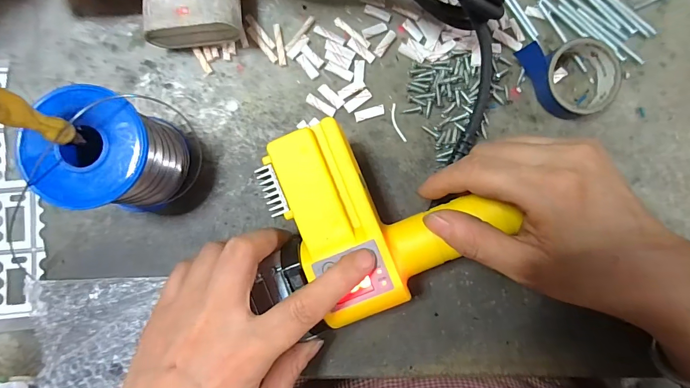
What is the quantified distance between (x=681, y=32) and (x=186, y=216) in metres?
0.388

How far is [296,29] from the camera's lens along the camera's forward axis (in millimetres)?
269

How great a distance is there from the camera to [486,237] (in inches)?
7.18

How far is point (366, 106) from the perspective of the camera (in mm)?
264

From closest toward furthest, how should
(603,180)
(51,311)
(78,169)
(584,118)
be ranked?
(603,180) → (78,169) → (51,311) → (584,118)

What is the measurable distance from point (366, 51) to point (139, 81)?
16.2 cm

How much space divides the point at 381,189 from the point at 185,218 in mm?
136

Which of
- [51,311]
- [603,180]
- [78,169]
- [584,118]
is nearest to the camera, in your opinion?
[603,180]

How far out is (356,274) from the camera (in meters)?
0.190

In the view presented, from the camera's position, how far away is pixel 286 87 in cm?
26.5

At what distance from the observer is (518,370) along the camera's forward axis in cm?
25.2

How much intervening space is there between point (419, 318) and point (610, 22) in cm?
25.8

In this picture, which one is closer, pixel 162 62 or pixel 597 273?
pixel 597 273

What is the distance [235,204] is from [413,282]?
13.6 centimetres

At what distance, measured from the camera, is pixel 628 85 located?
10.50 inches

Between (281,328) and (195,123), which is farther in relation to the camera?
(195,123)

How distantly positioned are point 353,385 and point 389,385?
4.0 cm

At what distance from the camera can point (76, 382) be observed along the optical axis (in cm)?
23.3

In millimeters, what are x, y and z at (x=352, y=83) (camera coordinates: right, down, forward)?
(5, -80, 264)

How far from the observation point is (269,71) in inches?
10.44

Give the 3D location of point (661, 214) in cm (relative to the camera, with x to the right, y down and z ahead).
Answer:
(23.0, 1.5, 26.0)

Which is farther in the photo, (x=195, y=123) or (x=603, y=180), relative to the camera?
(x=195, y=123)

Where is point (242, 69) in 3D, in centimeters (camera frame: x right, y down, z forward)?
(-7.4, -8.9, 26.6)
